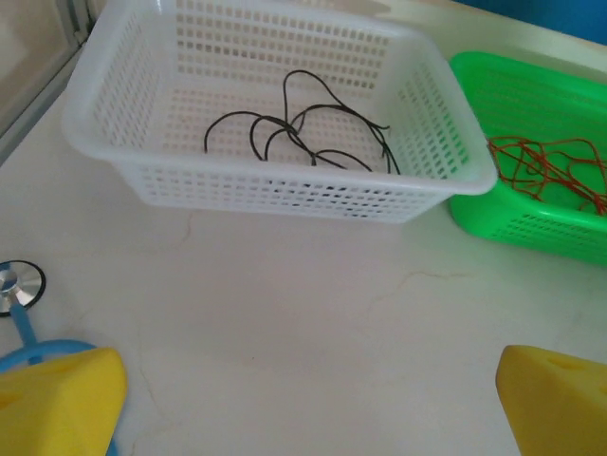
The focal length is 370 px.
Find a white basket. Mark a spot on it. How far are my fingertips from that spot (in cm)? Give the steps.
Where the fingertips would meet: pixel (310, 366), depth ≈ 9.4 cm
White basket: pixel (276, 195), depth ≈ 32.8 cm
Forward = object depth − fingertip depth = 32.8 − 9.4 = 23.4 cm
Right of the fingertips ≈ -2.6 cm
Down from the fingertips ≈ -6.3 cm
Total distance = √(forward² + right² + down²) = √(23.4² + (-2.6)² + (-6.3)²) = 24.4 cm
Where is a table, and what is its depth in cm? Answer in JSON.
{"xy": [332, 304], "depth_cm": 33.3}
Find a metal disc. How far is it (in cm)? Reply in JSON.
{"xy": [19, 286], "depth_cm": 27.8}
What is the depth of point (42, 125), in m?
0.377
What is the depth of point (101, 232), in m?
0.325
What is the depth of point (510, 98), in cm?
50.3
